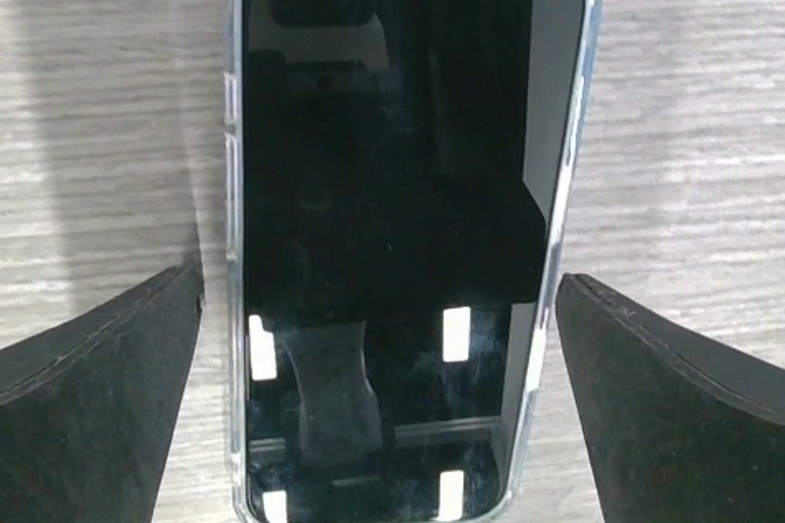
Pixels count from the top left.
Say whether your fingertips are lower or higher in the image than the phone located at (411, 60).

lower

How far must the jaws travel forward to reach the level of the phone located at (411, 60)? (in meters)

0.026

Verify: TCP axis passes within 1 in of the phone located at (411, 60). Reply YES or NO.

NO

